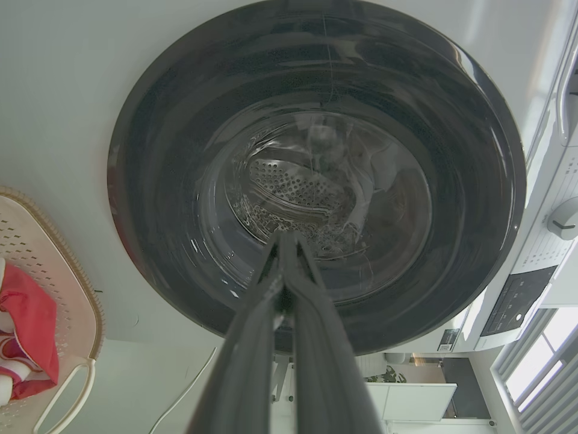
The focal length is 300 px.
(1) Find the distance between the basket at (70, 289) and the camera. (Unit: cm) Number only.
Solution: 40
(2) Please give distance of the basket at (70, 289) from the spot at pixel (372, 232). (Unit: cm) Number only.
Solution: 44
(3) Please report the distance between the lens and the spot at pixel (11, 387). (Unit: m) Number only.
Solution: 0.35
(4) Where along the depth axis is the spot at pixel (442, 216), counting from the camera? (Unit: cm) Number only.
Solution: 35
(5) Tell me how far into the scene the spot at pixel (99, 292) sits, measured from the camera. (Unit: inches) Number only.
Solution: 19
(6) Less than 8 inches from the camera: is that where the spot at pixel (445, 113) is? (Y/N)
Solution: N
